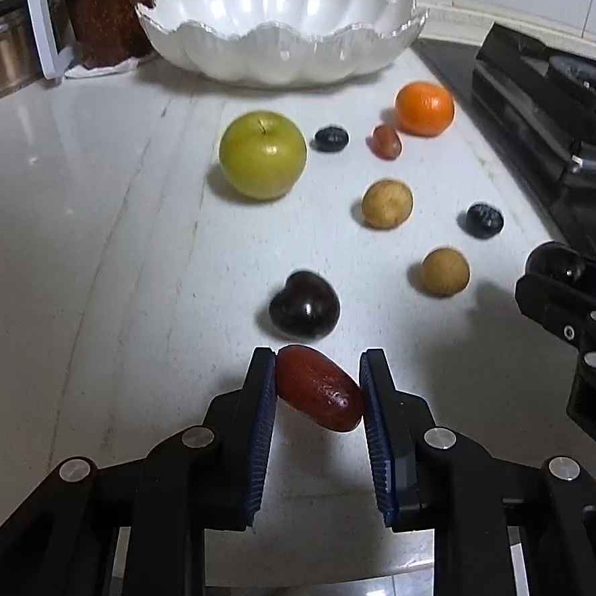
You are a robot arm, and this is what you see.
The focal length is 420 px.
If the photo is cropped starting at the upper edge, would the red date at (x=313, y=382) be removed before the green apple?
No.
If you read the image row by row starting at the top edge, which of the red date or the green apple comes up first?
The green apple.
If the true camera distance of the red date were mistakenly recorded as the distance of the green apple, would the recorded value for the green apple be too low or too high?
Too low.
